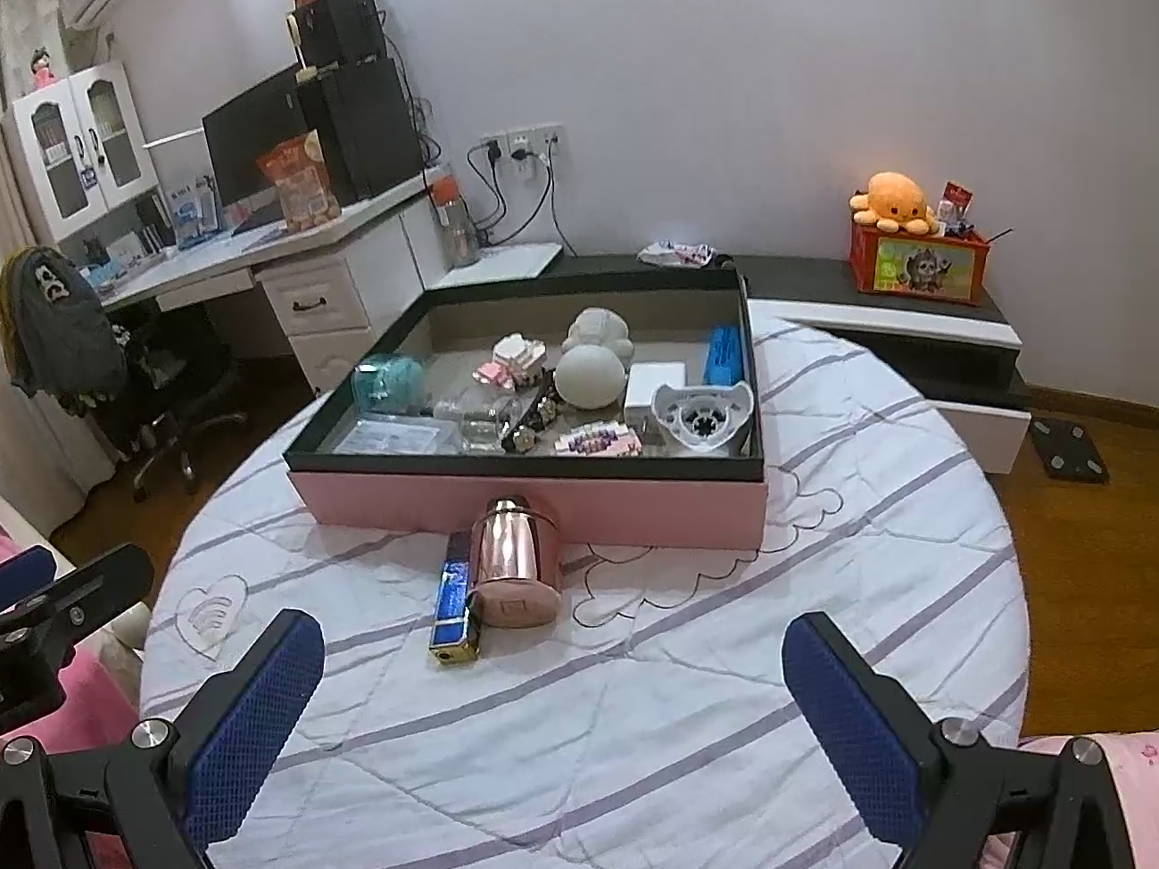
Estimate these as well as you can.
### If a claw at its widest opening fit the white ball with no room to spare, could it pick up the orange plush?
no

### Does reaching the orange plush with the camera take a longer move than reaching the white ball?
yes

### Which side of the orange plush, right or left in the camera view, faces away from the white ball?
right

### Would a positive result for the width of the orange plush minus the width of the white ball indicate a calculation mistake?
no

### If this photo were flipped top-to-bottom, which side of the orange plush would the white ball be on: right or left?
left

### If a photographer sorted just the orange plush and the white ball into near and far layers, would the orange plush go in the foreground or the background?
the background

